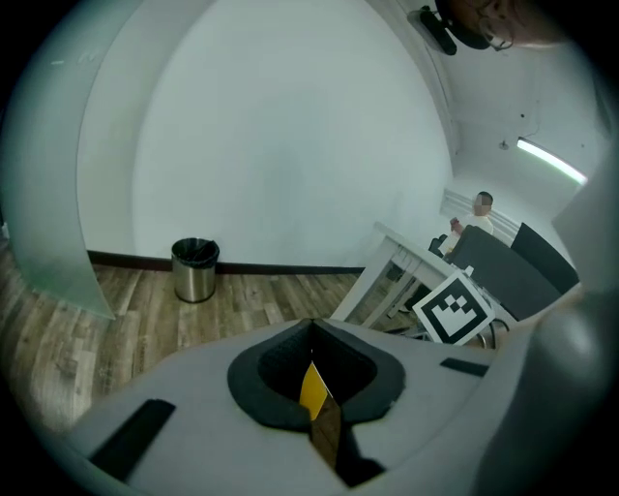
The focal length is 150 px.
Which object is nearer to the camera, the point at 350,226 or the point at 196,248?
the point at 196,248

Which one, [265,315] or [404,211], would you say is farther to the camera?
[404,211]

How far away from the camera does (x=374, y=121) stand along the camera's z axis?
2.919 feet

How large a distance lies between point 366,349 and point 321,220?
1.135 m

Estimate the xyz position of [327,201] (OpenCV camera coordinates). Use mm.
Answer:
(130, -343, 1095)

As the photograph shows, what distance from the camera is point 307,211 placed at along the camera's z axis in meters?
1.058

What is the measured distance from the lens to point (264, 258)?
1092mm

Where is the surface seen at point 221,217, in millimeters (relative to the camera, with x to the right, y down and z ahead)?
(-526, -172, 780)

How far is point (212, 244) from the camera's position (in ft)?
2.432

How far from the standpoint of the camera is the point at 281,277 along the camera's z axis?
1.235 m

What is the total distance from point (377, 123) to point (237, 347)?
1.468 meters

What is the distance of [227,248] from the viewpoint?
2.949ft

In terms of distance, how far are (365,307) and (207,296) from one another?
1337 mm

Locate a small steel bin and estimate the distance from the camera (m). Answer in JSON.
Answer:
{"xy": [194, 269], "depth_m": 0.588}

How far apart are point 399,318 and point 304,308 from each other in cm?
117.6

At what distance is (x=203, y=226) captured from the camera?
0.745 meters

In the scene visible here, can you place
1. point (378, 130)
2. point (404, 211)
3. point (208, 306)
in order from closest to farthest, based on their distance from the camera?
point (208, 306)
point (378, 130)
point (404, 211)

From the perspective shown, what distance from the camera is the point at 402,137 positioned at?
3.608 ft
